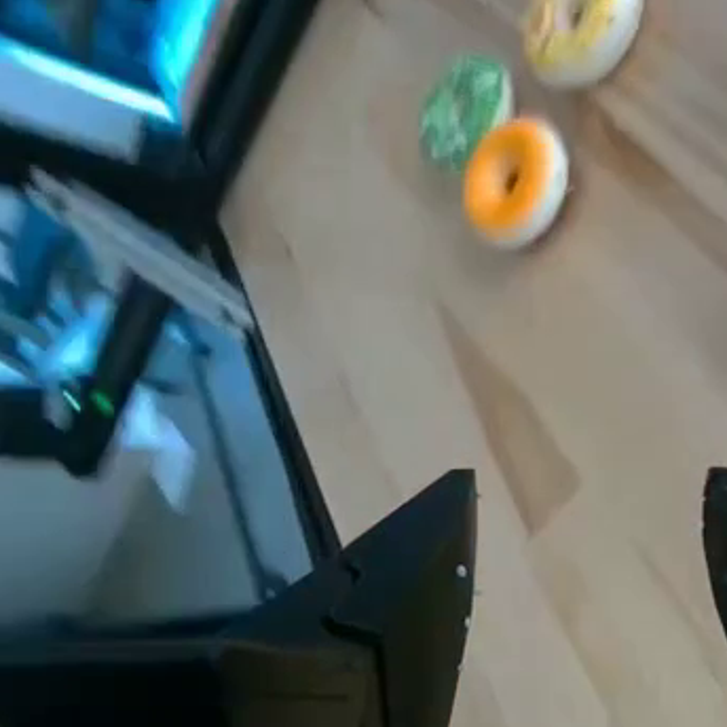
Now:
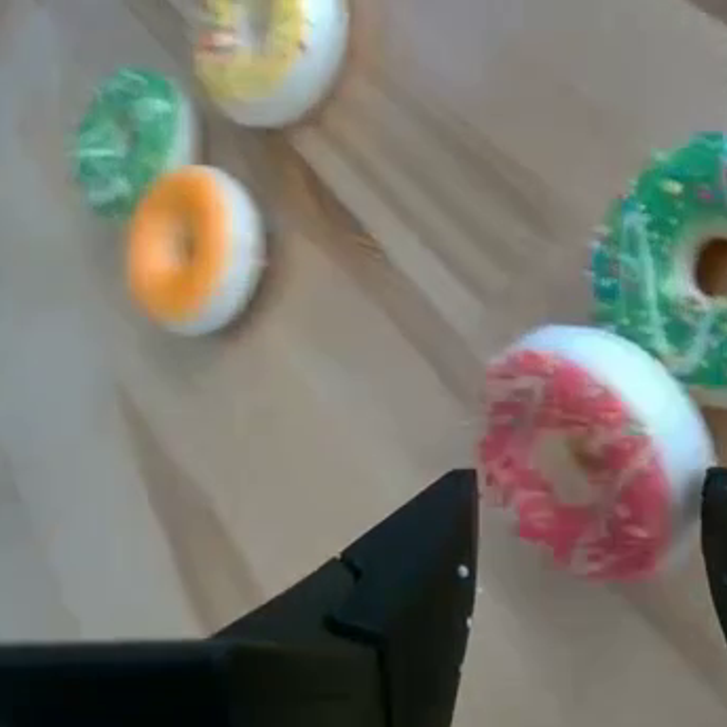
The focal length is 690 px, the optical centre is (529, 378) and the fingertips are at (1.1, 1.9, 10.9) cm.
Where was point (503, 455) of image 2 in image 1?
out of view
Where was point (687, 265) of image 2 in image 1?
out of view
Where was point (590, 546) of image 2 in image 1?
out of view
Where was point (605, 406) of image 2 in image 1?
out of view
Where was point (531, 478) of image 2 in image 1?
out of view
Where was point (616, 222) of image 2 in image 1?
out of view
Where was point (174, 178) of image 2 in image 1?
[503, 129]
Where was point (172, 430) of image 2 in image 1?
[484, 328]
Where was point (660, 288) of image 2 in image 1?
out of view
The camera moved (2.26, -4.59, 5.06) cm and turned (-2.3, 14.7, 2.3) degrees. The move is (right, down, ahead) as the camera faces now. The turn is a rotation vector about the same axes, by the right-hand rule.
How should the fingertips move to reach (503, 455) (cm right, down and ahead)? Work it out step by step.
In image 1: out of view, so can't triangulate
Estimated depth ≈ 13.1 cm
Right of the camera = (x - centre x) · depth / focal length = (503 - 529) · 13.1 / 690 = -0.5 cm
Down from the camera = (y - centre y) · depth / focal length = (455 - 378) · 13.1 / 690 = 1.5 cm
From the fingertips = (right, down, depth) - fingertips = (-0.5, 1.5, 13.1) - (1.1, 1.9, 10.9) = (-1.6, -0.4, 2.2) cm
If I closed now, would that point be between the fingertips? no
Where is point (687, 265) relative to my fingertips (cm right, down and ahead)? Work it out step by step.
In image 1: out of view, so can't triangulate
Estimated depth ≈ 12.7 cm
Right of the camera = (x - centre x) · depth / focal length = (687 - 529) · 12.7 / 690 = 2.9 cm
Down from the camera = (y - centre y) · depth / focal length = (265 - 378) · 12.7 / 690 = -2.1 cm
From the fingertips = (right, down, depth) - fingertips = (2.9, -2.1, 12.7) - (1.1, 1.9, 10.9) = (1.8, -4.0, 1.8) cm
If I closed now, would that point be between the fingertips? no
